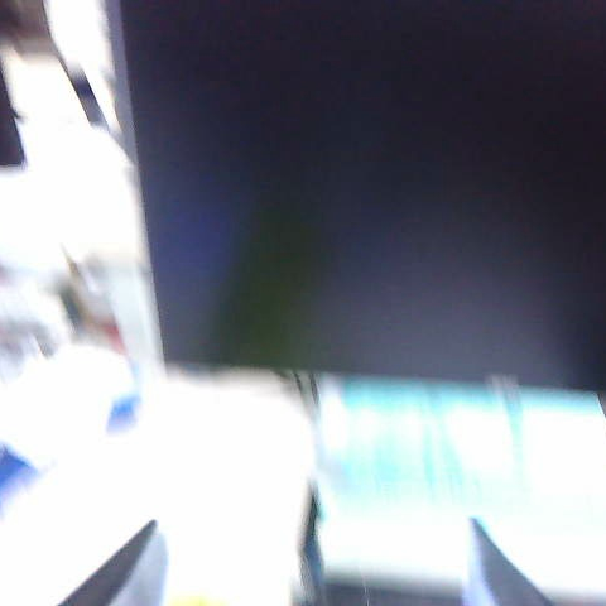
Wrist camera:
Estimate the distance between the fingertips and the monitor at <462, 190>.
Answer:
roughly 26.2 centimetres
